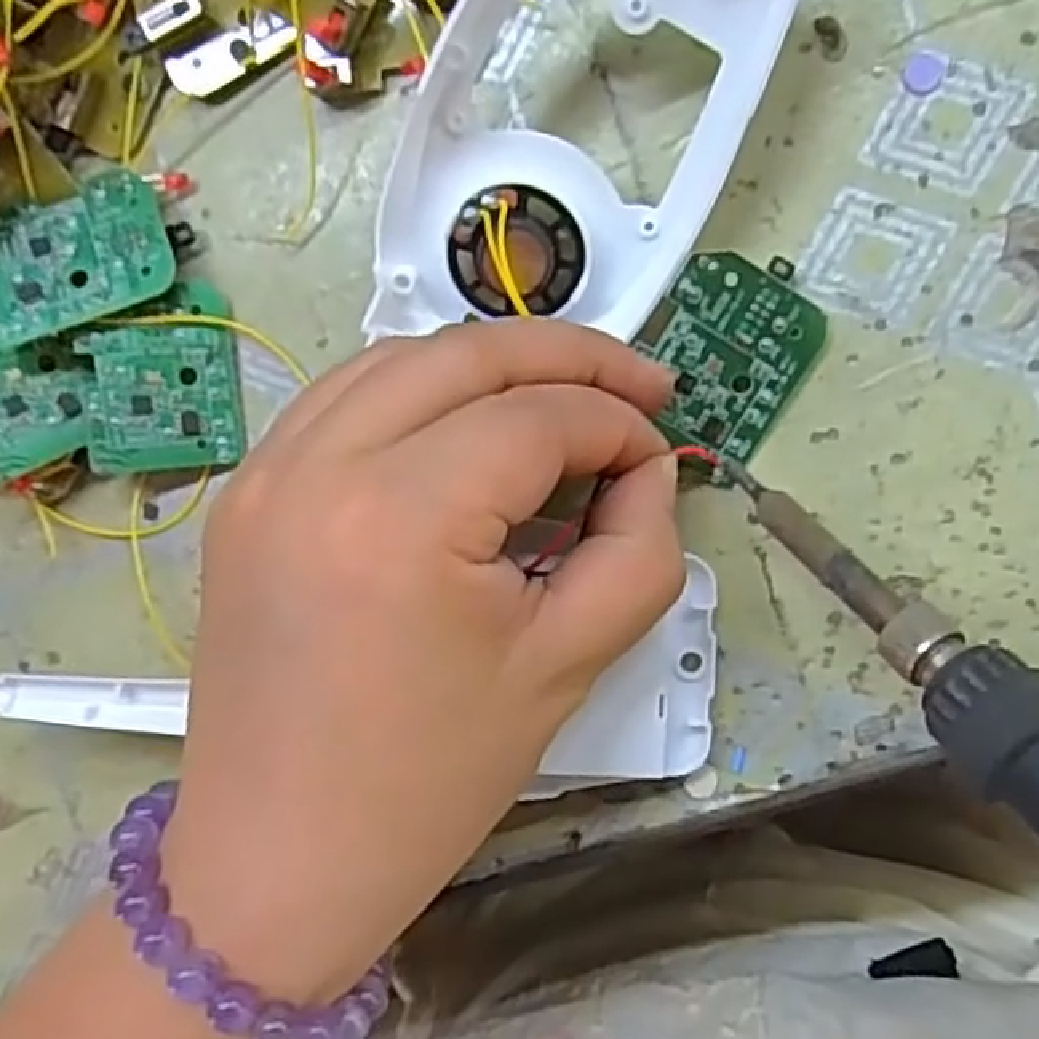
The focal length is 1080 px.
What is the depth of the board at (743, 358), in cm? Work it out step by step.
Endpoints: (785, 263), (667, 437)
True span ≈ 4.4 cm
Span in pixels = √((785 - 667)² + (437 - 263)²) = 210 px
Distance = focal length × true span / span in pixels = 1080 × 4.4 / 210 = 22.6 cm
